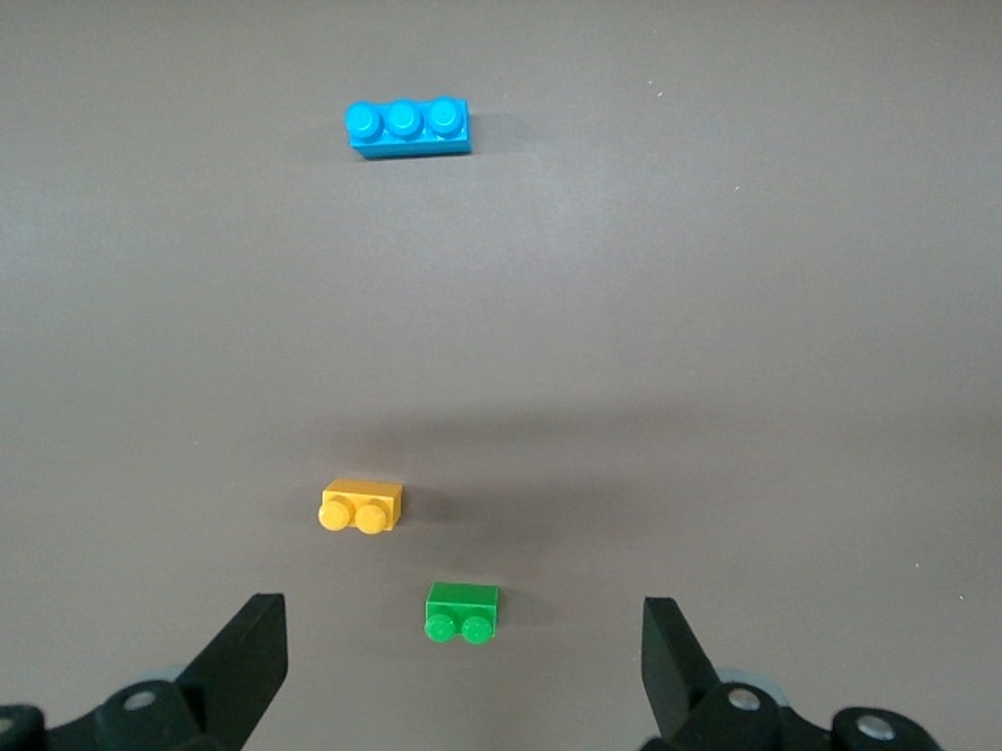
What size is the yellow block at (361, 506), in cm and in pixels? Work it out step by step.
Actual span ≈ 6.7 cm
Opposite edges: (321, 502), (400, 511)
Span in pixels = sqrt((400 - 321)^2 + (511 - 502)^2) = 80 px
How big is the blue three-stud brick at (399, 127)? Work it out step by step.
Actual span ≈ 9.2 cm
Opposite edges: (348, 131), (469, 124)
Span in pixels = sqrt((469 - 348)^2 + (131 - 124)^2) = 121 px
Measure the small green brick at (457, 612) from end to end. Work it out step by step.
Actual span ≈ 6.3 cm
Opposite edges: (425, 611), (497, 615)
Span in pixels = sqrt((497 - 425)^2 + (615 - 611)^2) = 72 px
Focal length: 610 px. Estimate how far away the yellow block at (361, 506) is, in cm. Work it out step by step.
Distance from the camera = focal length * actual span / span in pixels = 610 * 6.7 / 80 = 51.1 cm
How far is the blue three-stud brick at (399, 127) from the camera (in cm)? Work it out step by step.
Distance from the camera = focal length * actual span / span in pixels = 610 * 9.2 / 121 = 46.4 cm
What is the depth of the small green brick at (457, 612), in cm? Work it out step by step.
Distance from the camera = focal length * actual span / span in pixels = 610 * 6.3 / 72 = 53.4 cm
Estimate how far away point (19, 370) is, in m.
0.55
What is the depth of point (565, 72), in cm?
49.8
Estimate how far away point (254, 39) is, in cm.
50.1
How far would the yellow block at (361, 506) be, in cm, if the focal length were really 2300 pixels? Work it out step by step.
Distance from the camera = focal length * actual span / span in pixels = 2300 * 6.7 / 80 = 192.6 cm
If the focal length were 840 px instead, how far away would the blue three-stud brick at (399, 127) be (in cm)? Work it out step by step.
Distance from the camera = focal length * actual span / span in pixels = 840 * 9.2 / 121 = 63.9 cm
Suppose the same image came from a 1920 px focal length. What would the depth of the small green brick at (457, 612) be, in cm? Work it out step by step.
Distance from the camera = focal length * actual span / span in pixels = 1920 * 6.3 / 72 = 168.0 cm
